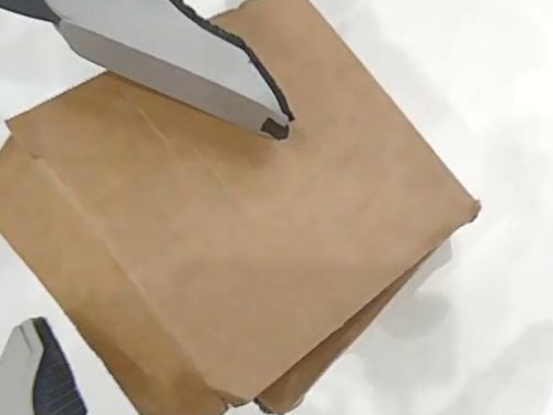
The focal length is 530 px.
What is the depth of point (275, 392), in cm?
12.3
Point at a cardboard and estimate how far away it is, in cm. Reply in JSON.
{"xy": [216, 260], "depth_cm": 11.9}
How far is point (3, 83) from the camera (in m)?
0.248
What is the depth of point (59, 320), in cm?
24.8
